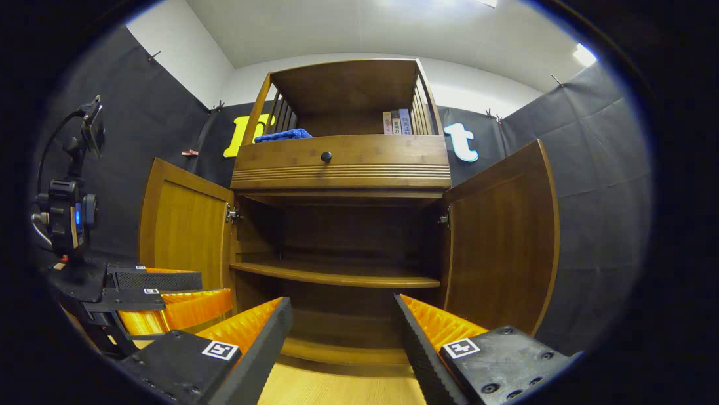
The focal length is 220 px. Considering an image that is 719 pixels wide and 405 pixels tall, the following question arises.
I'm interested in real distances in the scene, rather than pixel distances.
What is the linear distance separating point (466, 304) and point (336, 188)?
0.39 m

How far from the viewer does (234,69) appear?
163.3 cm

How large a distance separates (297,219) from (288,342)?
498 mm

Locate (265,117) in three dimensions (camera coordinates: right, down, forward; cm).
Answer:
(-50.6, -53.9, 98.3)

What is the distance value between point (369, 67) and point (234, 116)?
2.804 ft

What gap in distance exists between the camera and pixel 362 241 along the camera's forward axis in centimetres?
72.5

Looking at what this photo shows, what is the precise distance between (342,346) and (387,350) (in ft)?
0.44

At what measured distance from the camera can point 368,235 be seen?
73.0 cm

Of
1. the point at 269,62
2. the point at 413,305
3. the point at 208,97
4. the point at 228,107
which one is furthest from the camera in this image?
the point at 269,62

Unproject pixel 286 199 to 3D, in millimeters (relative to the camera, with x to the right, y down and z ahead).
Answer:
(-202, -8, 558)

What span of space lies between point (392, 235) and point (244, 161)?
0.56m

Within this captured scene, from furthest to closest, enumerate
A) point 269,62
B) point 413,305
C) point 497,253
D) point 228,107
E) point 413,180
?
1. point 269,62
2. point 228,107
3. point 413,180
4. point 497,253
5. point 413,305

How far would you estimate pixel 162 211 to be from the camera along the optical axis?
0.26 metres

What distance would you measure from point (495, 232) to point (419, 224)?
0.47m

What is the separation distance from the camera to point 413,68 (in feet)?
2.06

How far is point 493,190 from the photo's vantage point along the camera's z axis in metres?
0.27

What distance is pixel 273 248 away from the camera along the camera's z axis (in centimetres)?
67.3

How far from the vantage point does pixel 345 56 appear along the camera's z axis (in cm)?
163.1

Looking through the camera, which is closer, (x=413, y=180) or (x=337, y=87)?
(x=413, y=180)

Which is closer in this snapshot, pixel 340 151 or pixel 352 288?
pixel 340 151

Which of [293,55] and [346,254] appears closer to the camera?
[346,254]

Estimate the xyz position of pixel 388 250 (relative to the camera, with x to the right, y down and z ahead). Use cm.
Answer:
(10.6, 19.0, 71.4)

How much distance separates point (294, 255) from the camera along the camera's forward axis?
0.72m
